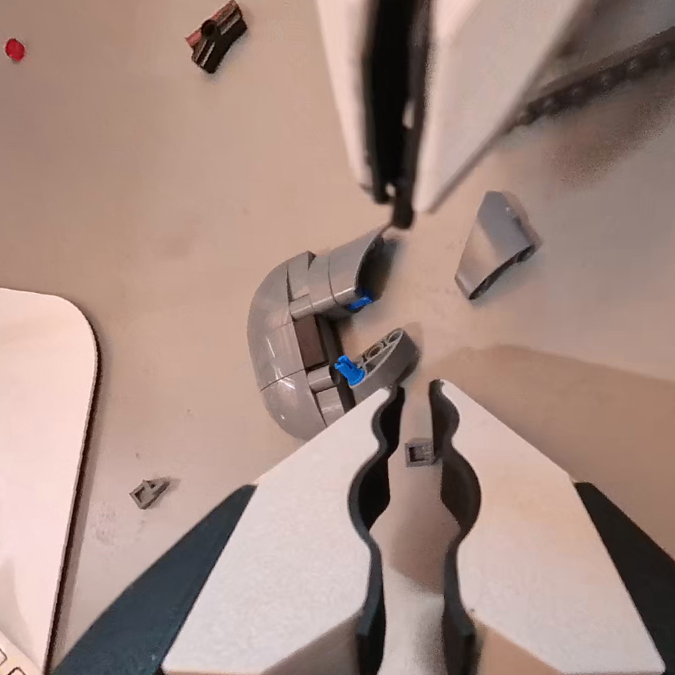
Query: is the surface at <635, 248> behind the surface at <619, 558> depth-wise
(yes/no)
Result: Yes.
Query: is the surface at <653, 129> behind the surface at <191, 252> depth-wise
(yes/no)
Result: No.
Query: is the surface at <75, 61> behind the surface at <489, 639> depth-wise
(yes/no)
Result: Yes.
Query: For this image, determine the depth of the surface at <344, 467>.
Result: 96 mm.
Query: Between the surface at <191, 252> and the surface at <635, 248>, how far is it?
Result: 159 mm.
